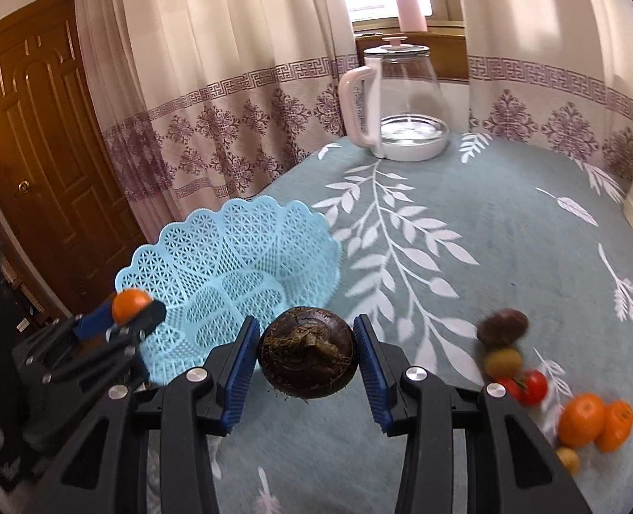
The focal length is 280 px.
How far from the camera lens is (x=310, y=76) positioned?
56.9 cm

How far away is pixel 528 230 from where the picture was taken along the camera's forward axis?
9.86 inches

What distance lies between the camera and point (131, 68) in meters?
0.87

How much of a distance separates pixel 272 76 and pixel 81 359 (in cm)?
77.2

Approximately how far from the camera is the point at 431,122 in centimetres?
42.5

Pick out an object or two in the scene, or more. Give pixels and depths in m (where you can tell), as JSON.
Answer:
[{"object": "basket", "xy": [229, 261], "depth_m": 0.294}, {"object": "glass kettle", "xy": [403, 105]}, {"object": "tomato", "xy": [532, 386]}, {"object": "mangosteen", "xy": [307, 352], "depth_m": 0.100}]

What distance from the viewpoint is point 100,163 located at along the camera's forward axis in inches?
48.01

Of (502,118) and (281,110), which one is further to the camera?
(281,110)

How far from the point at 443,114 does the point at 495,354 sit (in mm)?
426

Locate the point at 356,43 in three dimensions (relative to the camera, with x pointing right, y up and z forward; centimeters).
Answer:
(10.2, 51.3, 51.2)

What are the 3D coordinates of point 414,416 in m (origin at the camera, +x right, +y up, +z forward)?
(0.028, -0.045, 0.064)

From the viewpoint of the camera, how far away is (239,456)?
0.500 feet

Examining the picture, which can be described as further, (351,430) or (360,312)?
(360,312)

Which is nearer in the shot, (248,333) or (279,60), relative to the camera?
(248,333)

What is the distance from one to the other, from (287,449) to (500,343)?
0.17 meters

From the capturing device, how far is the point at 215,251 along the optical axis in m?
0.29

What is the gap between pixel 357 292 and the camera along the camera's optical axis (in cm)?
24.8
